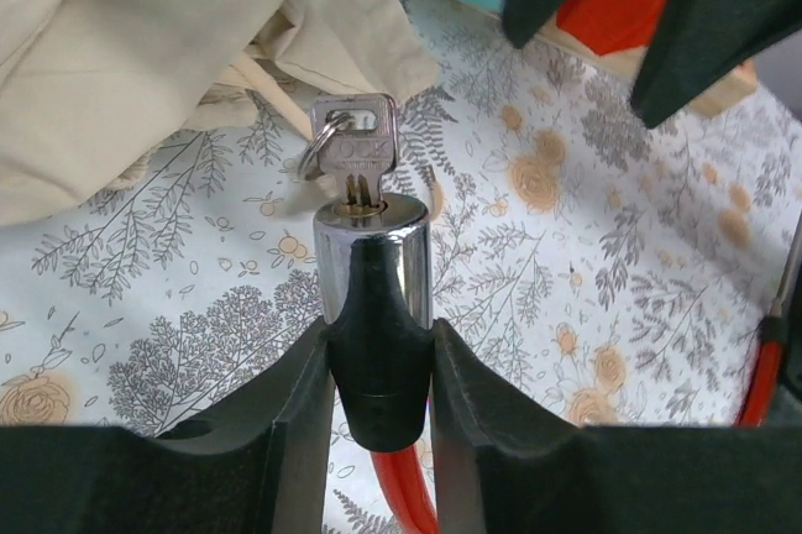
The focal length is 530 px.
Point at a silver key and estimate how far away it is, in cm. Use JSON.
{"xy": [357, 155], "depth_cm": 10.8}
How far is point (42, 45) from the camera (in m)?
0.212
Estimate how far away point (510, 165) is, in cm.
39.3
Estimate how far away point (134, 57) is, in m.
0.232
